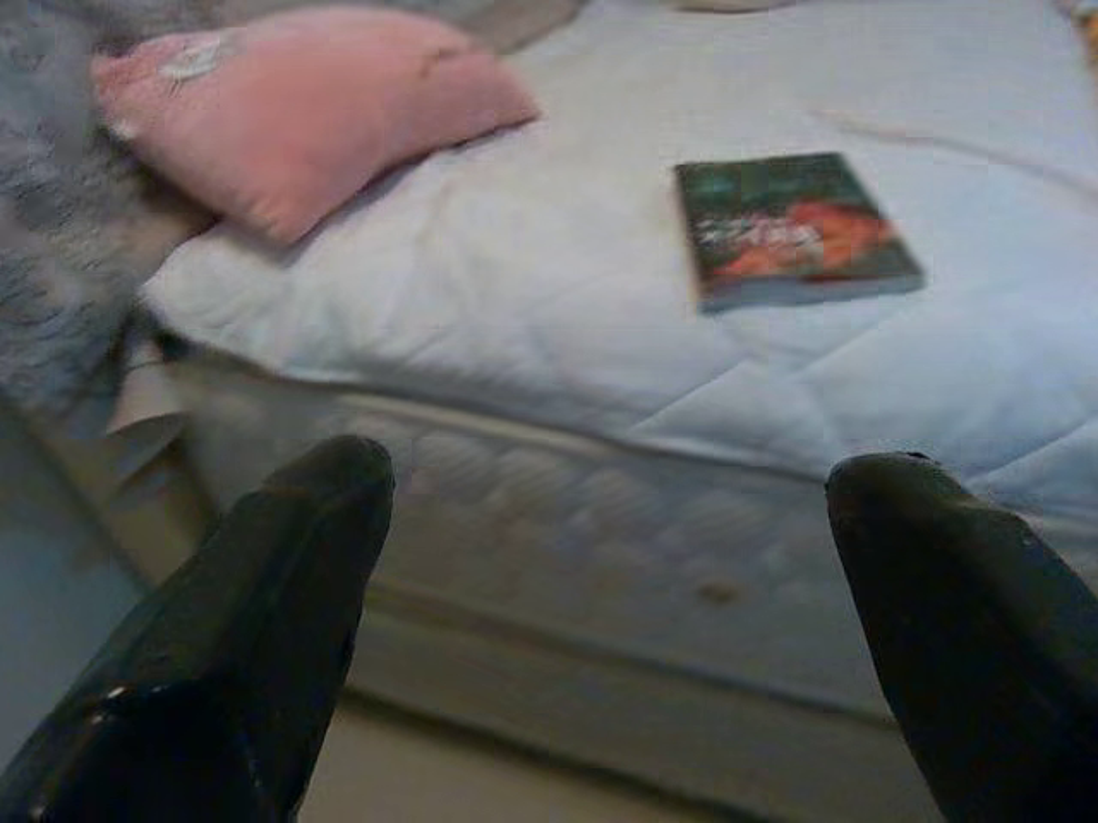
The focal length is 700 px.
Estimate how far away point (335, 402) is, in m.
0.566
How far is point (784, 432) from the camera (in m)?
0.427
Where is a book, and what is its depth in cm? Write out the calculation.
Position in the image: (795, 225)
Edges: (687, 239), (888, 220)
Apparent size = √((888 - 687)² + (239 - 220)²) = 202 px
Physical size ≈ 14.6 cm
Depth = focal length × physical size / apparent size = 700 × 14.6 / 202 = 50.6 cm
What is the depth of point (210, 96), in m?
0.581
